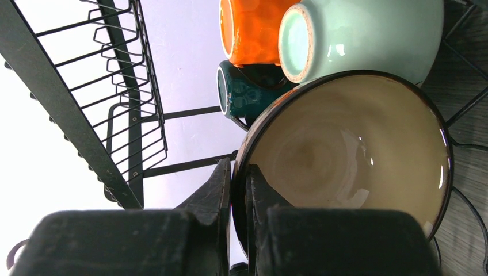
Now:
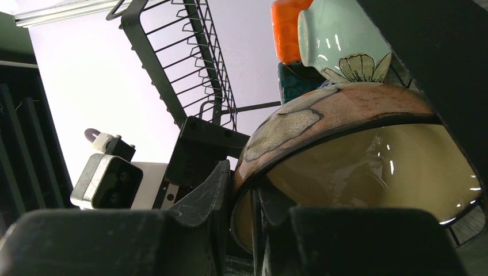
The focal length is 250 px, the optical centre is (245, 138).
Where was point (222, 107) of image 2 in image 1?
[142, 113]
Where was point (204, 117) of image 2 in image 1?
[115, 125]
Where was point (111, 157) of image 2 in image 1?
out of view
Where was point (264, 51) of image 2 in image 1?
[184, 39]
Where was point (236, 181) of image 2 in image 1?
moved
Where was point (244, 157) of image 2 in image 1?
moved
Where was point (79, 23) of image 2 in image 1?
out of view
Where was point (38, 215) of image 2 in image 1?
on the gripper
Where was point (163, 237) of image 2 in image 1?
on the gripper
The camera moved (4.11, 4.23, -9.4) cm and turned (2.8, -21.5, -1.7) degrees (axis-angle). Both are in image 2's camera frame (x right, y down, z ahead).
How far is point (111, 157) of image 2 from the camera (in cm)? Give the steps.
In image 1: out of view, so can't triangulate
Depth ≈ 19.4 cm
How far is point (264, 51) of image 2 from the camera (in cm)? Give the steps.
In image 1: (184, 39)
Lens distortion: small
With the camera's turn undone = (184, 39) rotated by (-2.8, 21.5, 1.7) degrees = (282, 54)
Parallax in x = 282 − 264 = 18 px
Pixels from centre = 282 − 245 = 37 px
Depth = (focal length × move right − pixels from centre × move ahead) / parallax = (250 × 4.11 − 37 × (-9.4)) / 18 = (1027.5 − (-347.8)) / 18 = 1375.3 / 18 = 76.4 cm
